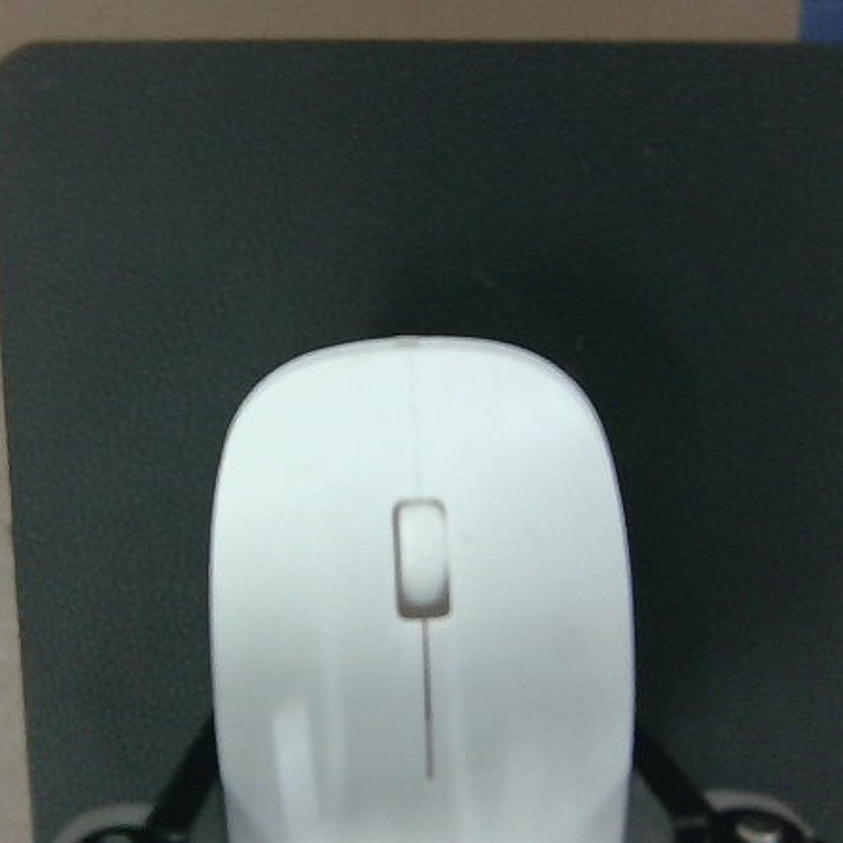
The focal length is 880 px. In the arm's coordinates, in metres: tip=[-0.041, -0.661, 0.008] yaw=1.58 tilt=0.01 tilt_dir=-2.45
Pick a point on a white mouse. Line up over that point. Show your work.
White mouse: at (421, 673)
Where the gripper would land: (413, 741)
Gap right in the picture ≈ -0.001 m
Gap up in the picture ≈ 0.025 m
Picture right, in the arm's axes = (cos(yaw), sin(yaw)) = (cos(1.58), sin(1.58)) = (-0.009, 1.000)
Picture up, in the arm's axes = (-sin(yaw), cos(yaw)) = (-1.000, -0.009)
Move = gap right * picture right + gap up * picture up = -0.001 * (-0.009, 1.000) + 0.025 * (-1.000, -0.009) = (-0.025, -0.001) m
New position = tip + move = (-0.041, -0.661) + (-0.025, -0.001) = (-0.066, -0.662) m
Distance to move = sqrt((-0.025)^2 + (-0.001)^2) = 0.025 m
Already lined up (within 0.02 m)? 0.025 >= 0.02, so no
